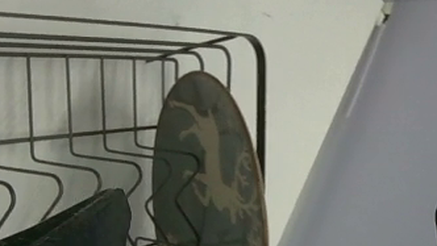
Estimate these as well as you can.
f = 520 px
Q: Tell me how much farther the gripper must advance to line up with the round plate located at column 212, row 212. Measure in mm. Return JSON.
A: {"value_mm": 115}
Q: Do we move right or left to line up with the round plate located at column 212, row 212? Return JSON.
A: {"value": "left"}
